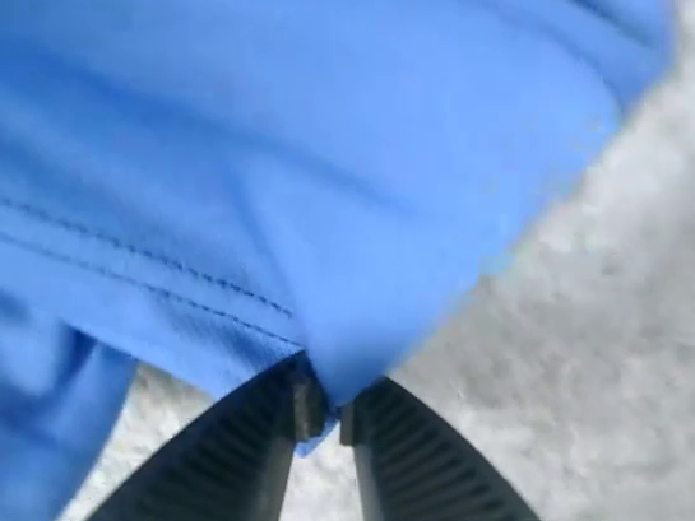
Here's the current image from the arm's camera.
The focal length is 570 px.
pixel (299, 103) depth:
102 millimetres
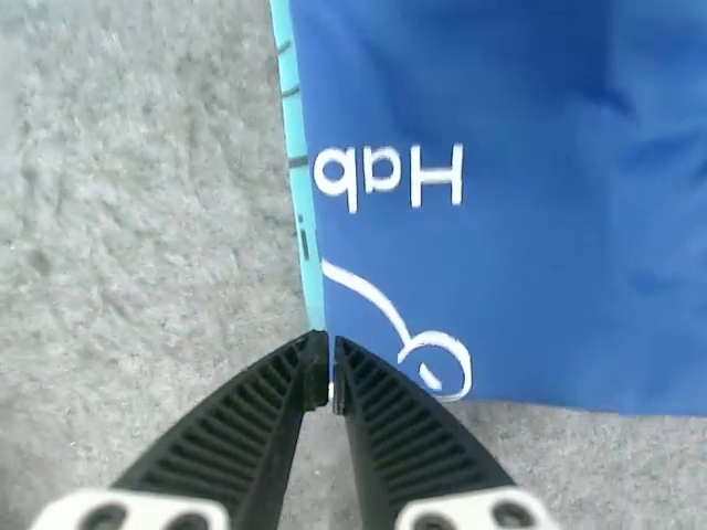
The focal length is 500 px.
pixel (66, 431) depth:
266 millimetres
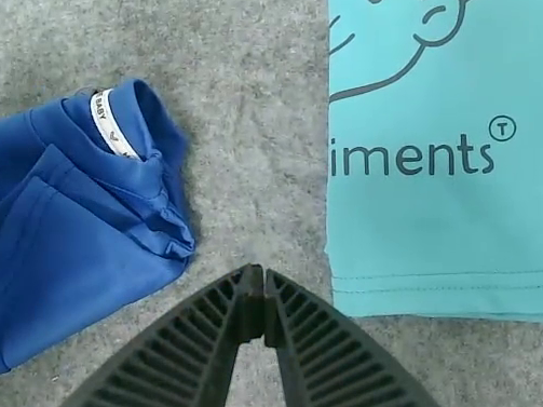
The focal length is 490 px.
the teal shirt near (482, 158) depth:
208 millimetres
